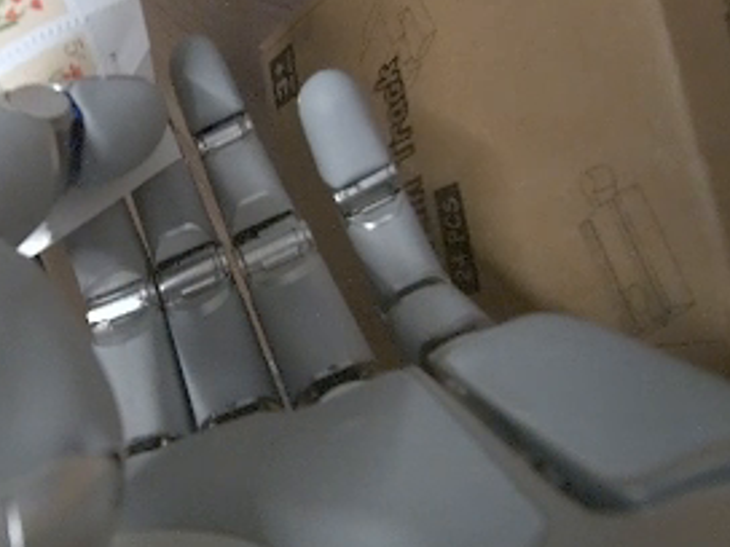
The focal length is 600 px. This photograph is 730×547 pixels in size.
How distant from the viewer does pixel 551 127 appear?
0.588 feet

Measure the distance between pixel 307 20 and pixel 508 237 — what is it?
0.12 metres

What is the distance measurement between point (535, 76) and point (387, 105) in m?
0.05

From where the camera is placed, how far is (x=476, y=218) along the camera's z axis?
19.6 centimetres

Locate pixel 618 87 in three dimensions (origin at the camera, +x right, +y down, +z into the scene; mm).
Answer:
(55, -41, 169)

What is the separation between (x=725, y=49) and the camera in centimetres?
17.7

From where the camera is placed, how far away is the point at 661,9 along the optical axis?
6.43 inches

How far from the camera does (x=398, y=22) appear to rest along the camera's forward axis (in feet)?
0.69

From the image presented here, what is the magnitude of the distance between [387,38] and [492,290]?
8.3cm

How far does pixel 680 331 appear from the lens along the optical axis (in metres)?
0.16

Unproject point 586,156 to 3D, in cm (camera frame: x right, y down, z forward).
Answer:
(5.0, -2.7, 17.4)

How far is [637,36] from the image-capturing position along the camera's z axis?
0.543ft

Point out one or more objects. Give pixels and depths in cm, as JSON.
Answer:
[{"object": "cardboard box", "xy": [656, 89], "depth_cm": 16.4}]

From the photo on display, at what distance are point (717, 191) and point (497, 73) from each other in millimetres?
57

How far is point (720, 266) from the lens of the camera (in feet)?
0.52
